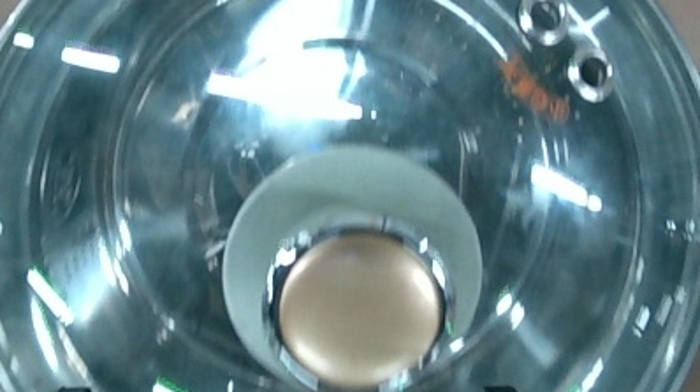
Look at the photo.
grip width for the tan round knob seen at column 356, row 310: 3.5 cm
